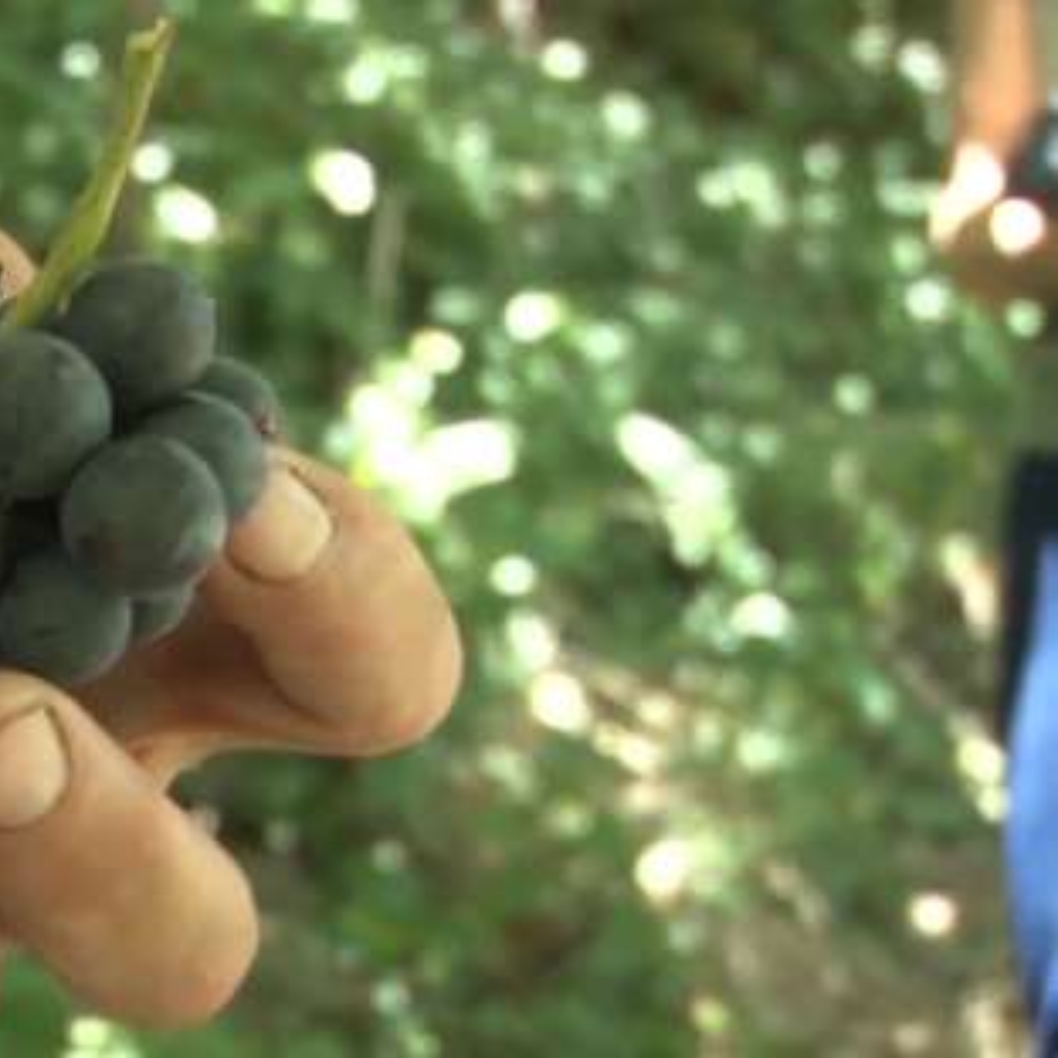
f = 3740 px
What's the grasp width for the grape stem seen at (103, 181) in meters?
Approximately 0.003 meters.
